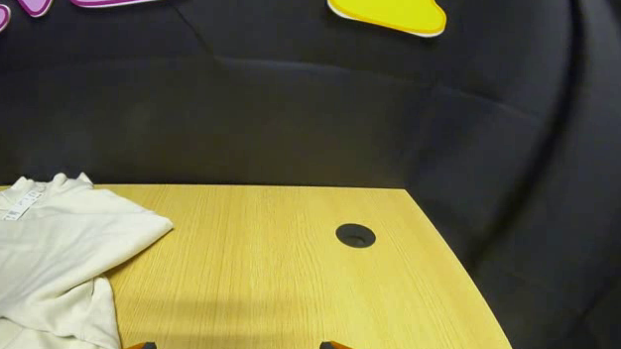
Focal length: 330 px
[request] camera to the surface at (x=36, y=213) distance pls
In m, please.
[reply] 0.338 m.
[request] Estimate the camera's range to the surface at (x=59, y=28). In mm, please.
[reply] 267 mm.
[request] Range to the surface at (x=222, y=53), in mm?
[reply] Depth: 355 mm.
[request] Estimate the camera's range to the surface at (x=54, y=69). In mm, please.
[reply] Roughly 304 mm.
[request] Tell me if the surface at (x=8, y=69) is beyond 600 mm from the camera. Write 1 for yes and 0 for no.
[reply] 0
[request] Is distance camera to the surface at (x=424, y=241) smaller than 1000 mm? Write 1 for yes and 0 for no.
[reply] 1
